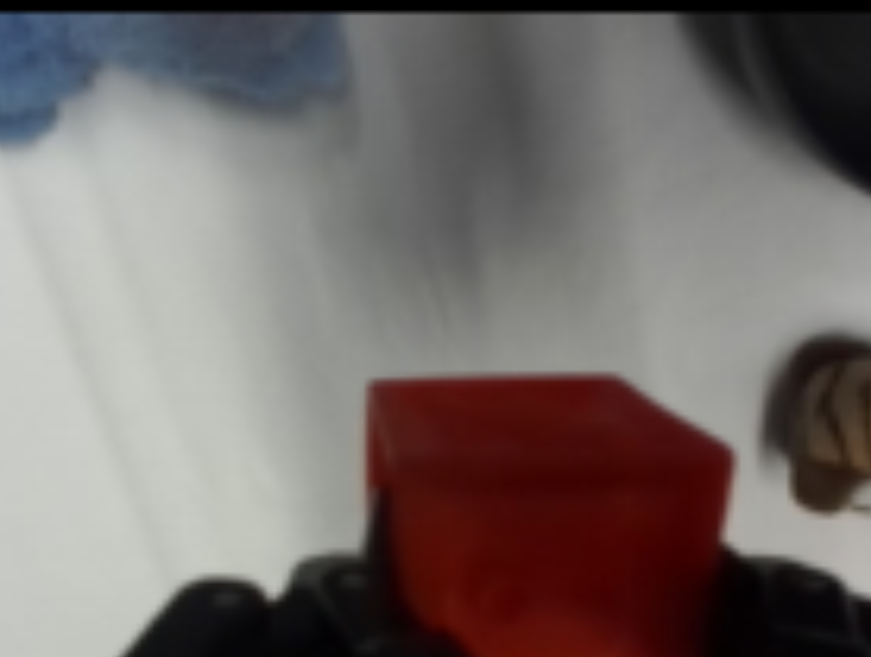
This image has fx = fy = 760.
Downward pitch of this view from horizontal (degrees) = 79
